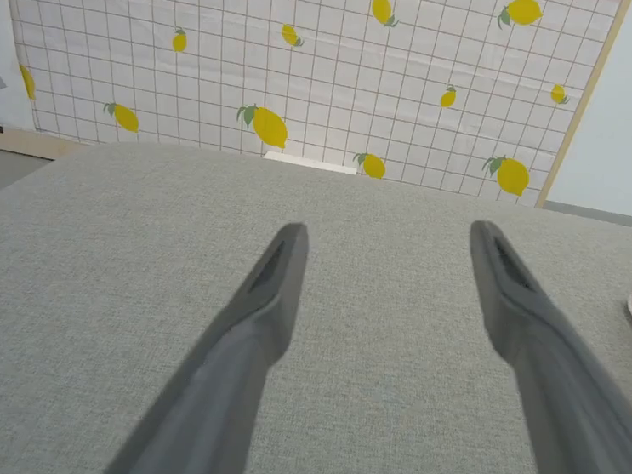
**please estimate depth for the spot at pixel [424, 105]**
0.879 m or so.

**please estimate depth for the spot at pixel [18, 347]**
0.251 m or so.

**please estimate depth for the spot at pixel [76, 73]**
0.973 m or so.

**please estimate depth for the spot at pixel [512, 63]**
0.799 m or so.

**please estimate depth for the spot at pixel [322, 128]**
0.949 m or so.

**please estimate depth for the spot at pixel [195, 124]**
0.999 m or so.

